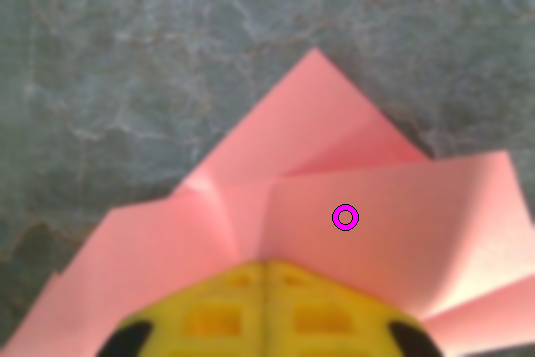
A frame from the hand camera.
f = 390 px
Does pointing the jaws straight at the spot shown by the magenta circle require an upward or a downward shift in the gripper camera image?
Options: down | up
up
